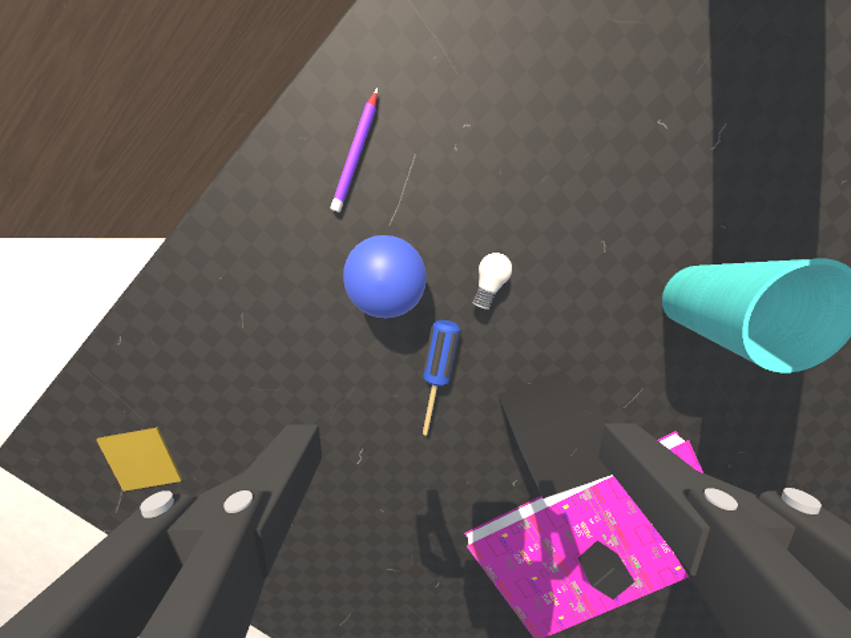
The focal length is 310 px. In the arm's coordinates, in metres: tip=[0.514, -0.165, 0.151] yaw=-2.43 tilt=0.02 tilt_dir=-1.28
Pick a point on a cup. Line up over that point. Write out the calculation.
Cup: pixel (779, 318)
Spot straight below the gripper: (435, 309)
Offset right in the picture ≈ 0.230 m
Offset up in the picture ≈ 0.004 m
Picture right, in the arm's axes = (cos(yaw), sin(yaw)) = (cos(-2.43), sin(-2.43)) = (-0.757, -0.653)
Picture up, in the arm's axes = (-sin(yaw), cos(yaw)) = (0.653, -0.757)
Move = offset right × picture right + offset up × picture up = 0.230 × (-0.757, -0.653) + 0.004 × (0.653, -0.757) = (-0.171, -0.153) m
New position = tip + move = (0.514, -0.165) + (-0.171, -0.153) = (0.343, -0.318) m
Length of the move = √((-0.171)² + (-0.153)²) = 0.229 m
Lined up to begin with (within 0.02 m)? 0.229 ≥ 0.02, so no
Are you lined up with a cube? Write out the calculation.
Cube: pixel (605, 570)
Spot straight below the gripper: (435, 309)
Offset right in the picture ≈ 0.149 m
Offset up in the picture ≈ -0.226 m
Picture right, in the arm's axes = (cos(yaw), sin(yaw)) = (cos(-2.43), sin(-2.43)) = (-0.757, -0.653)
Picture up, in the arm's axes = (-sin(yaw), cos(yaw)) = (0.653, -0.757)
Move = offset right × picture right + offset up × picture up = 0.149 × (-0.757, -0.653) + (-0.226) × (0.653, -0.757) = (-0.260, 0.074) m
New position = tip + move = (0.514, -0.165) + (-0.260, 0.074) = (0.254, -0.091) m
Length of the move = √((-0.260)² + 0.074²) = 0.270 m
Lined up (within 0.02 m)? 0.270 ≥ 0.02, so no
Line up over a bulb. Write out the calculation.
Bulb: pixel (491, 278)
Spot straight below the gripper: (435, 309)
Offset right in the picture ≈ 0.038 m
Offset up in the picture ≈ 0.028 m
Picture right, in the arm's axes = (cos(yaw), sin(yaw)) = (cos(-2.43), sin(-2.43)) = (-0.757, -0.653)
Picture up, in the arm's axes = (-sin(yaw), cos(yaw)) = (0.653, -0.757)
Move = offset right × picture right + offset up × picture up = 0.038 × (-0.757, -0.653) + 0.028 × (0.653, -0.757) = (-0.010, -0.046) m
New position = tip + move = (0.514, -0.165) + (-0.010, -0.046) = (0.504, -0.211) m
Length of the move = √((-0.010)² + (-0.046)²) = 0.047 m
Lined up to begin with (within 0.02 m)? 0.047 ≥ 0.02, so no
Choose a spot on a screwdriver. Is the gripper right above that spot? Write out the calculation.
Screwdriver: pixel (439, 359)
Spot straight below the gripper: (435, 309)
Offset right in the picture ≈ 0.003 m
Offset up in the picture ≈ -0.034 m
Picture right, in the arm's axes = (cos(yaw), sin(yaw)) = (cos(-2.43), sin(-2.43)) = (-0.757, -0.653)
Picture up, in the arm's axes = (-sin(yaw), cos(yaw)) = (0.653, -0.757)
Move = offset right × picture right + offset up × picture up = 0.003 × (-0.757, -0.653) + (-0.034) × (0.653, -0.757) = (-0.024, 0.024) m
New position = tip + move = (0.514, -0.165) + (-0.024, 0.024) = (0.490, -0.141) m
Length of the move = √((-0.024)² + 0.024²) = 0.034 m
Lined up (within 0.02 m)? 0.034 ≥ 0.02, so no
